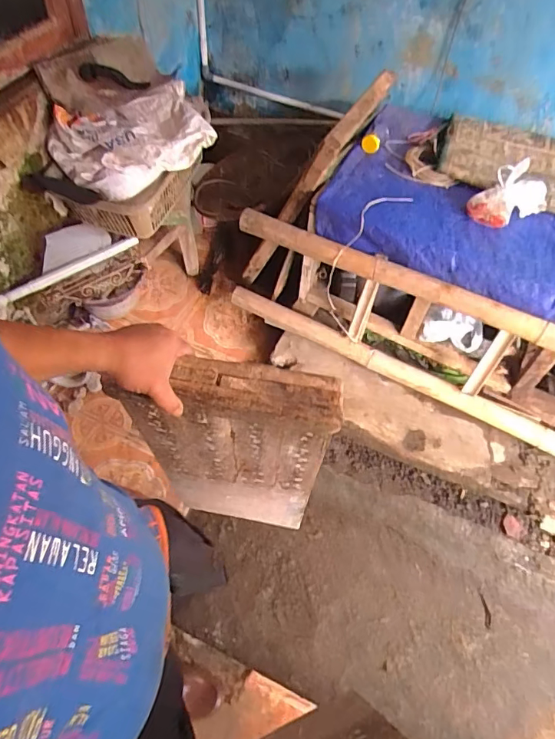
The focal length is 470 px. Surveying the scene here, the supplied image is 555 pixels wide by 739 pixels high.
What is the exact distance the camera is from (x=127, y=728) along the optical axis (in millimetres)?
390

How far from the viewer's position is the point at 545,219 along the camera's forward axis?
53.36 inches

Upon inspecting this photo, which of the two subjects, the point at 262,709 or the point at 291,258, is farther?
the point at 291,258

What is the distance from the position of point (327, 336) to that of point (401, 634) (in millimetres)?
914

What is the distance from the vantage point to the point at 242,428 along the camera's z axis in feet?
2.249

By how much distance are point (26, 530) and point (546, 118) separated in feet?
6.182

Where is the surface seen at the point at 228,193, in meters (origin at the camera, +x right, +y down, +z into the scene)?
(-0.197, -0.705, 1.857)

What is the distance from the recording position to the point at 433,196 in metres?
1.405

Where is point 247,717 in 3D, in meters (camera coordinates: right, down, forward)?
(-0.073, 0.841, 1.164)

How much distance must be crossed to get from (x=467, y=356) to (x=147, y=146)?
3.893 ft

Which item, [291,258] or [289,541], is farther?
[291,258]

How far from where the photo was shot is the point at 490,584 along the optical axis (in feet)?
4.705

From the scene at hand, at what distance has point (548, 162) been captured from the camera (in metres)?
1.481

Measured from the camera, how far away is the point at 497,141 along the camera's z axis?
4.920ft

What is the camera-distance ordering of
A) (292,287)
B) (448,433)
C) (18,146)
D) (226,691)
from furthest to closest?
1. (292,287)
2. (448,433)
3. (18,146)
4. (226,691)

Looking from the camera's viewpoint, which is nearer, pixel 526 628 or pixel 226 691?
pixel 226 691

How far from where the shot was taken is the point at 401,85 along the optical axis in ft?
5.558

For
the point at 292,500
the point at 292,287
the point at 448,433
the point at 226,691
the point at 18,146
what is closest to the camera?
the point at 292,500

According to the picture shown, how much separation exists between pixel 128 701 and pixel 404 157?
1565 mm

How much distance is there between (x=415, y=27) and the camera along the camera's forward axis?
60.95 inches

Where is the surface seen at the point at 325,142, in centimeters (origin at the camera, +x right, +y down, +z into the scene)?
(13.1, -61.9, 125.8)

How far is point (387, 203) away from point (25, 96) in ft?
3.446

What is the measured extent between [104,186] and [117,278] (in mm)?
312
